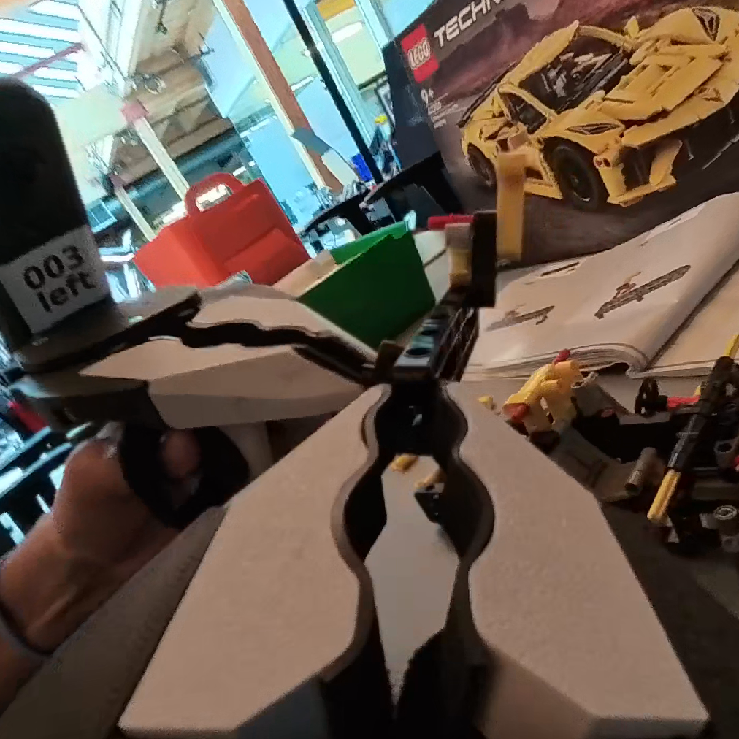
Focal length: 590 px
From the camera's viewpoint, is pixel column 63, row 304 closer in than pixel column 435, row 117? (yes/no) -> Yes
Who is nearer to the camera, pixel column 92, row 524 or pixel column 563, row 361? Reply in plain English. -> That would be pixel column 92, row 524.
Is pixel column 602, row 431 less than 60 centimeters out from the lens? (yes/no) -> Yes
Which one is deeper in the image, pixel column 594, row 109 or pixel column 651, row 441? Reply in plain English. -> pixel column 594, row 109
